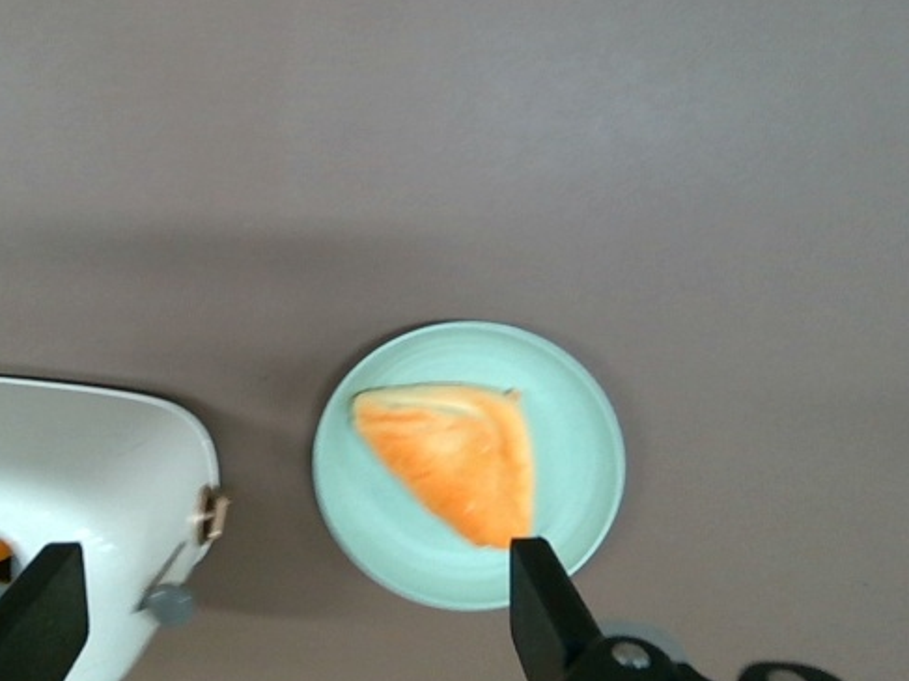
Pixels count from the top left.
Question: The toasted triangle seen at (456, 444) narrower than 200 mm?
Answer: Yes

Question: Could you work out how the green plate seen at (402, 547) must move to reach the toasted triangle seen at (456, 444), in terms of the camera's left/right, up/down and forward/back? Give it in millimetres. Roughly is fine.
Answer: 29 mm right, 84 mm up and 55 mm back

